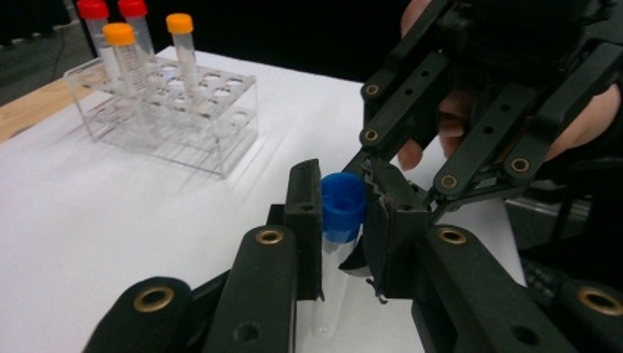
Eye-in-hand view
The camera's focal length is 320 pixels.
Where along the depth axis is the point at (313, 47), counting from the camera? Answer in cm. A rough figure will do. 93 cm.
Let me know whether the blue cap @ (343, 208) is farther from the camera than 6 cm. Yep.
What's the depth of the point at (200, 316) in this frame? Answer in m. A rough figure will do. 0.06 m.
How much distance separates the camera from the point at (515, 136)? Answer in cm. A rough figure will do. 12 cm.
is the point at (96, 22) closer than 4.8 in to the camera Nope.
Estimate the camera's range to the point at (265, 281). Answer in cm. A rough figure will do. 6 cm.
